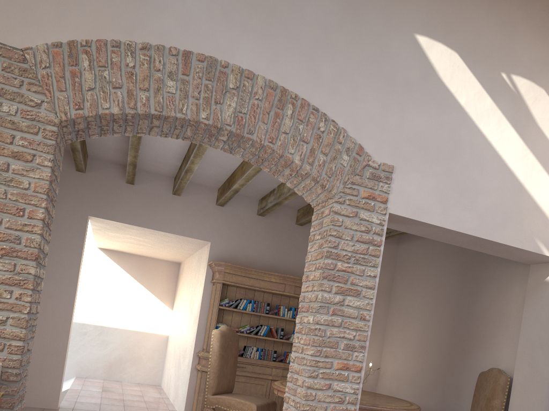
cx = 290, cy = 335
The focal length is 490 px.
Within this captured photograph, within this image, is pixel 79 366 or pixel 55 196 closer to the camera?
pixel 55 196

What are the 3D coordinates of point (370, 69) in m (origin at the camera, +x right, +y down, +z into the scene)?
(0.57, -1.90, 3.47)

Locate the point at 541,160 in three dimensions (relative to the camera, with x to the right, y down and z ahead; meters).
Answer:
(2.08, -1.45, 4.05)

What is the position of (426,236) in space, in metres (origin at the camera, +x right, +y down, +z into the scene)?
(1.14, -0.83, 4.09)

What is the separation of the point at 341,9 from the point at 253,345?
151 inches

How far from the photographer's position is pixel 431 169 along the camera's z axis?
3683 mm

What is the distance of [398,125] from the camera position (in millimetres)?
3567

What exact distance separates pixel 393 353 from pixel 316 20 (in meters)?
4.32

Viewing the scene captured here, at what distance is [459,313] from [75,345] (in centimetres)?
621

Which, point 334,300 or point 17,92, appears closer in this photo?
point 17,92

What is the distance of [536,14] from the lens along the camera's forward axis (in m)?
3.96

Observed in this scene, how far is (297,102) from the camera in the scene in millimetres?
3287

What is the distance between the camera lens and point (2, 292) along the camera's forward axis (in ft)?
8.97

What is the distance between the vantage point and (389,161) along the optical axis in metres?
3.56

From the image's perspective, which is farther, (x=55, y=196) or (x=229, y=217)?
(x=229, y=217)

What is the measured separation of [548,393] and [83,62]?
13.9 feet

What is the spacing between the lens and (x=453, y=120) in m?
3.73

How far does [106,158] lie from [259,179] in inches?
68.8

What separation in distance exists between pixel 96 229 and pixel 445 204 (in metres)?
4.65

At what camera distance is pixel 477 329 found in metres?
5.22

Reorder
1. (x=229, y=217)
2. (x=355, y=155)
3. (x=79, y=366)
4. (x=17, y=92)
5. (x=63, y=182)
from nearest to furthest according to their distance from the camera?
(x=17, y=92) → (x=355, y=155) → (x=63, y=182) → (x=229, y=217) → (x=79, y=366)

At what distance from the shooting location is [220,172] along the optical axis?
5341 mm

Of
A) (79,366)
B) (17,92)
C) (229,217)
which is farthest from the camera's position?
(79,366)
